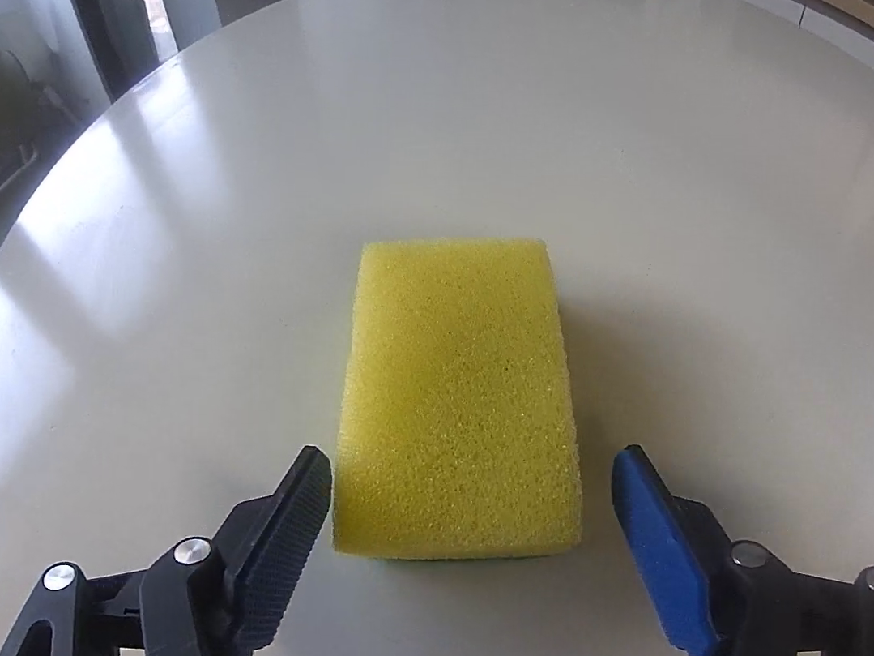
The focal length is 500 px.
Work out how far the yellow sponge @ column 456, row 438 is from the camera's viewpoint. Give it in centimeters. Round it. Somewhere near 11cm.
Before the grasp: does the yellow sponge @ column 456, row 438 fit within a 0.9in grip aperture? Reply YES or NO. NO
